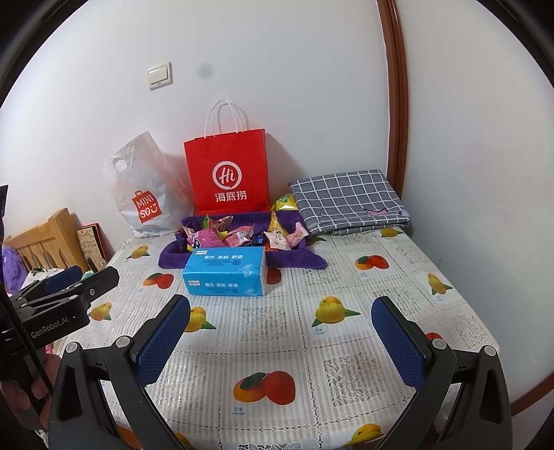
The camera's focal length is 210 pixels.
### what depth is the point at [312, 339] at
30.0 centimeters

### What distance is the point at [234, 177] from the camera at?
57.7 centimeters

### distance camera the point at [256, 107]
58.1 centimeters

